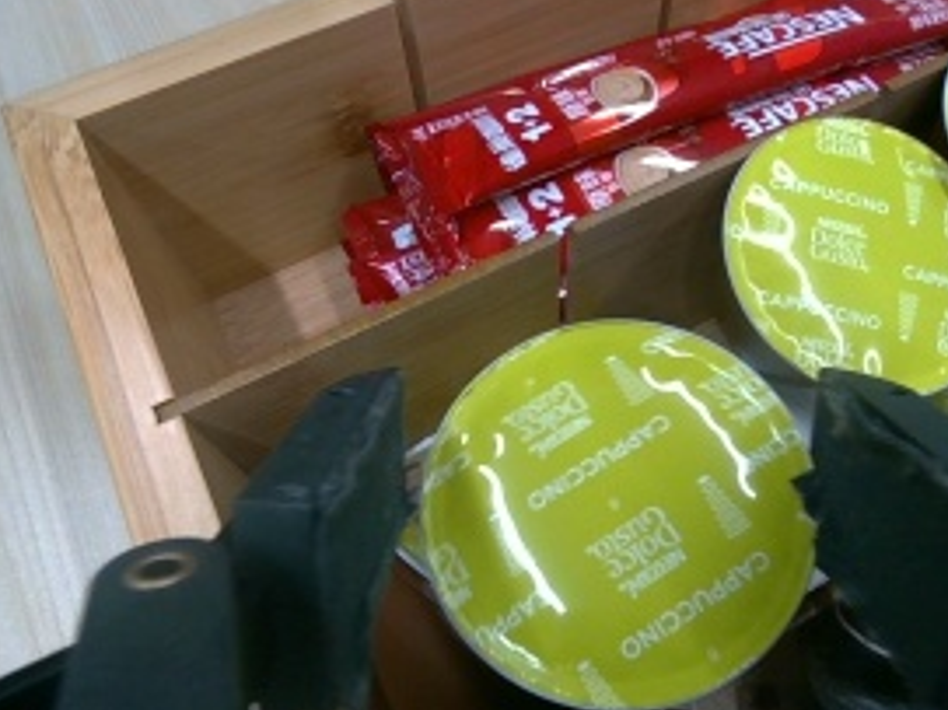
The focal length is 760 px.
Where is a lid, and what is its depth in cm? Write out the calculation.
Pixel: (620, 529)
Edge pixels: (617, 323), (617, 708)
Size in the image = 708 - 323 = 385 px
Physical size ≈ 5.2 cm
Depth = focal length × physical size / size in the image = 760 × 5.2 / 385 = 10.3 cm
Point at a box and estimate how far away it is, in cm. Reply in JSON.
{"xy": [194, 159], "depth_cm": 16.3}
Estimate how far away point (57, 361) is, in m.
0.204
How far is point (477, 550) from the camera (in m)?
0.098
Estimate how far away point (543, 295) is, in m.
0.140
